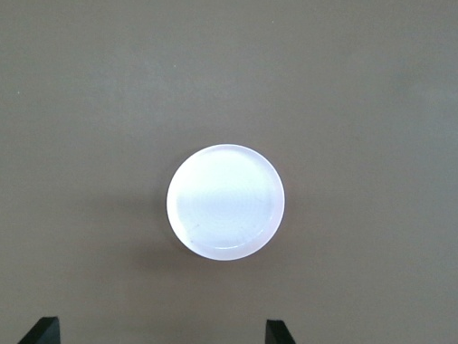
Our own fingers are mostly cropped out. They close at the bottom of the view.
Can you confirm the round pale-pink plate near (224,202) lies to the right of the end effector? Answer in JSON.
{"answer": true}

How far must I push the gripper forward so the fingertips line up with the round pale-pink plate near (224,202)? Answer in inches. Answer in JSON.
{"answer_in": 15.8}

